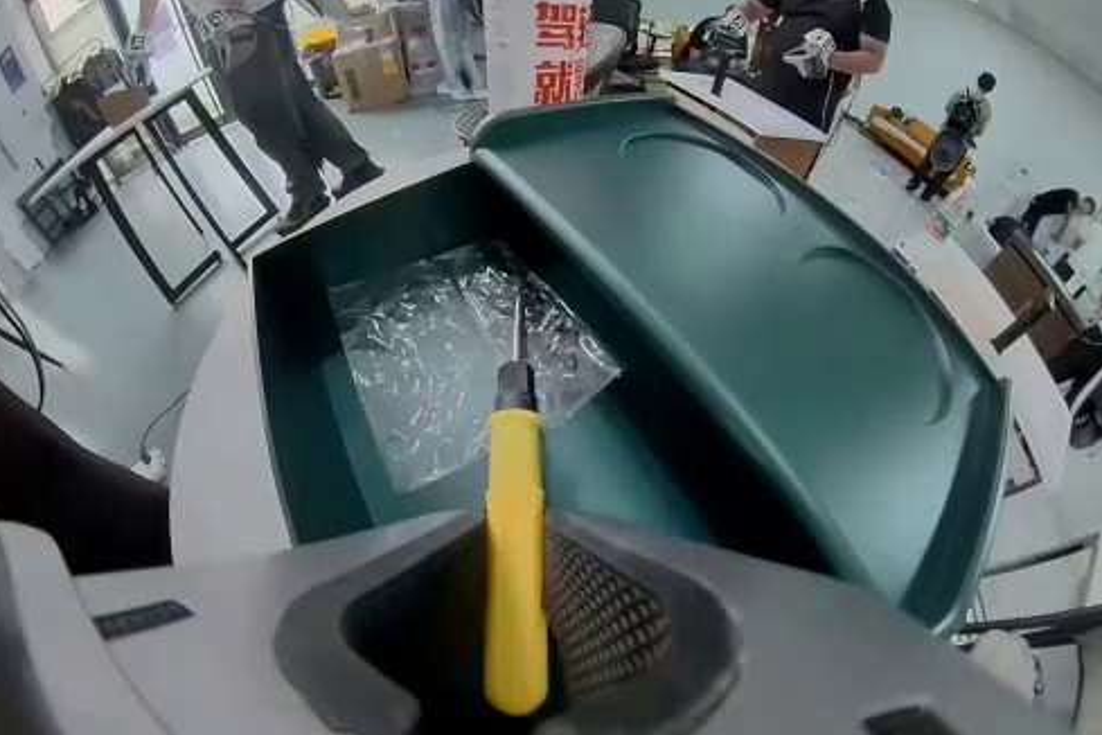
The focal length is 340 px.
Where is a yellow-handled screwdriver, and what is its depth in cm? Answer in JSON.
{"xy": [514, 537], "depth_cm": 9.1}
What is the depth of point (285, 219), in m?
1.416
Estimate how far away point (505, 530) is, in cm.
9.3
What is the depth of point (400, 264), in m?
0.176
